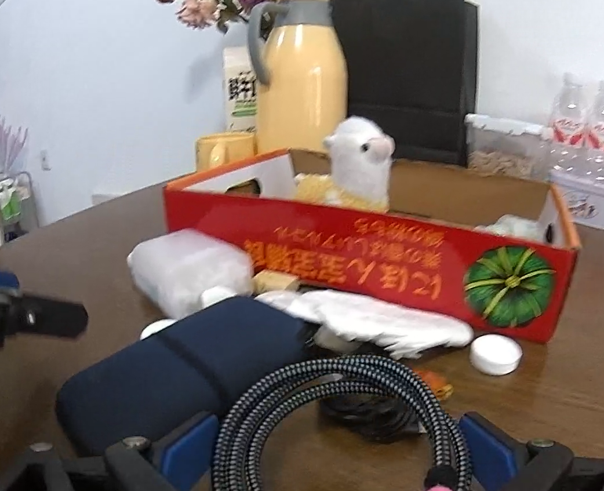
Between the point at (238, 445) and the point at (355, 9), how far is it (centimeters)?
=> I get 72.0 cm.
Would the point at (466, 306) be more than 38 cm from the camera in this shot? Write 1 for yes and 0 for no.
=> 0
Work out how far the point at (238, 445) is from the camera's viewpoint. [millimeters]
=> Roughly 123 mm from the viewpoint.
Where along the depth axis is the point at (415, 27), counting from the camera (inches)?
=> About 23.8 in.
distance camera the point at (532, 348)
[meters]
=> Maybe 0.249 m.
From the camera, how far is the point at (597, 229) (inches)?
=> 20.2 in.
